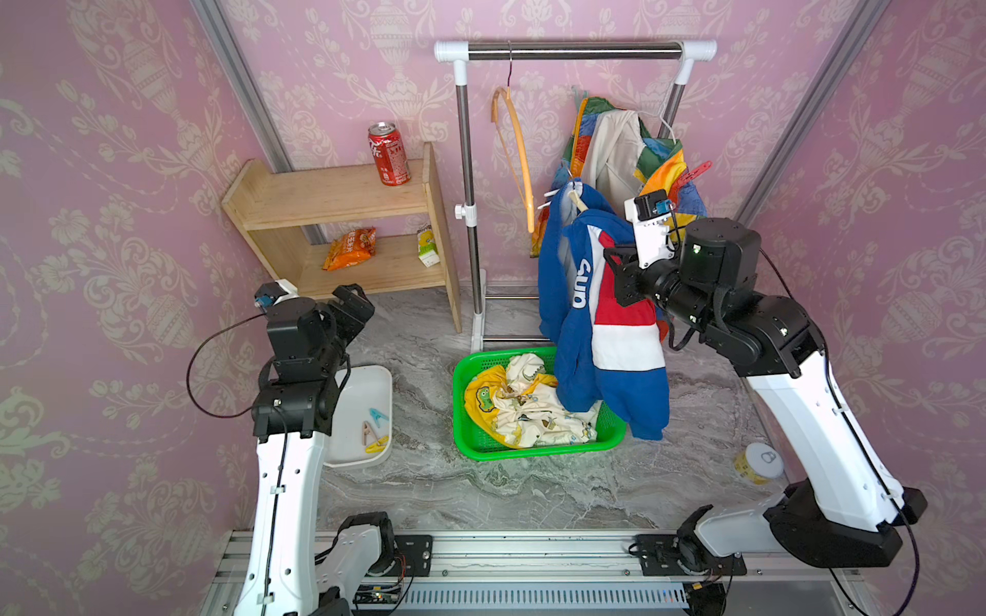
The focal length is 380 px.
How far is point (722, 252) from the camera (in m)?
0.39
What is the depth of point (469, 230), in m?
0.86
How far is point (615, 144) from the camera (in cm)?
76.4
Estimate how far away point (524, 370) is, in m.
0.89
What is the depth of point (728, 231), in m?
0.40
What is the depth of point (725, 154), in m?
0.93
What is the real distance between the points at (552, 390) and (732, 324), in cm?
51.2
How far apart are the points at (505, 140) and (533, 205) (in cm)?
39.4
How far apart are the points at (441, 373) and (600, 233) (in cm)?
59.6
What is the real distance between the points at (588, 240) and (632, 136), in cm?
24.5
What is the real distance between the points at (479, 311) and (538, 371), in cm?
28.1
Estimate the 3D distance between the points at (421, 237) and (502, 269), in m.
0.32
